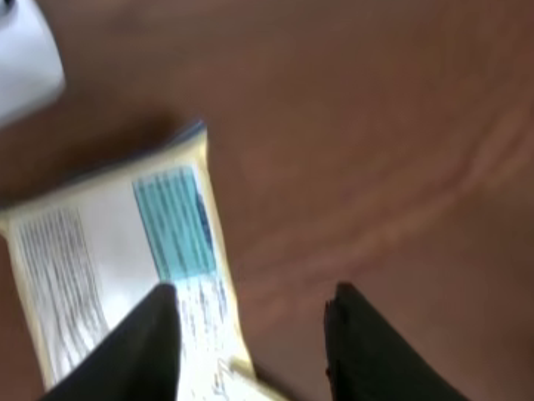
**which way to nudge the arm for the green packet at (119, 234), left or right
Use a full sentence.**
With respect to the fingers, the green packet at (119, 234) is located on the left.

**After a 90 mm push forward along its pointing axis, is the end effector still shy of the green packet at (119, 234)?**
Yes

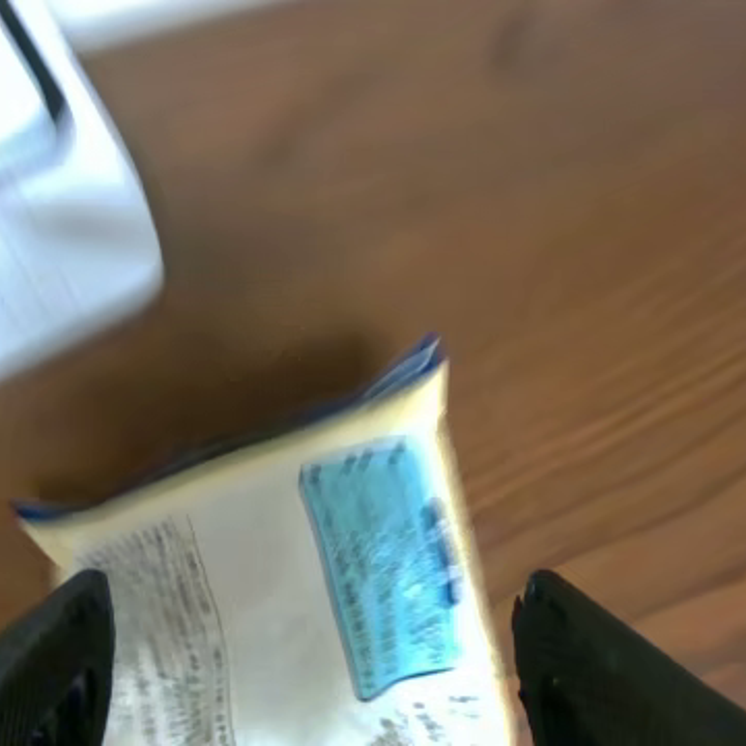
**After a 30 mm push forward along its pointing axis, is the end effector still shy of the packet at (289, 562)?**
Yes

